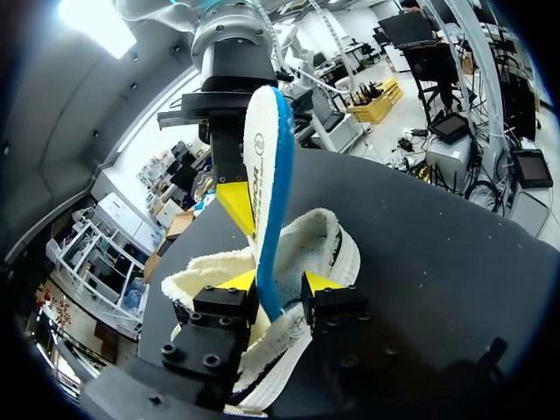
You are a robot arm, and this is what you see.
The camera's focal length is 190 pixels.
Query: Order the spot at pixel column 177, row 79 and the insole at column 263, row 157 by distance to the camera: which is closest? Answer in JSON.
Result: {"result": "insole at column 263, row 157"}
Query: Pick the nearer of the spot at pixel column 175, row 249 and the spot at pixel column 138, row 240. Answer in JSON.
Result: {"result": "spot at pixel column 175, row 249"}
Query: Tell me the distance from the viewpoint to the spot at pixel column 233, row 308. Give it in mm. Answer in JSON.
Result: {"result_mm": 79}
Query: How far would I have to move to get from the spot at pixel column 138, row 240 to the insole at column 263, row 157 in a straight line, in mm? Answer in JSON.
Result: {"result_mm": 4239}
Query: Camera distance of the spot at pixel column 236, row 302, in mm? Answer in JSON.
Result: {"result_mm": 80}
